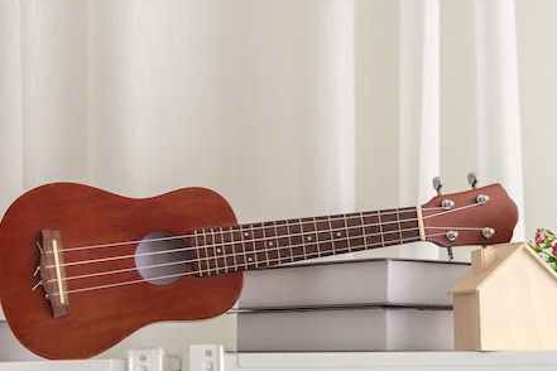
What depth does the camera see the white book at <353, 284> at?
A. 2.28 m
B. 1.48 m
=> B.
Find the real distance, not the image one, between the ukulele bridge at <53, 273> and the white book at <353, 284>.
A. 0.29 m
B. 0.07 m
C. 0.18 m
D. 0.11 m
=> A.
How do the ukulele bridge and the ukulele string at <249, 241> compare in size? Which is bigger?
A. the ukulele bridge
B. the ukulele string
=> B.
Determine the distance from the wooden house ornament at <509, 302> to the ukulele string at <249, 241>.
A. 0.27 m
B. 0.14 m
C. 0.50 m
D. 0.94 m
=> A.
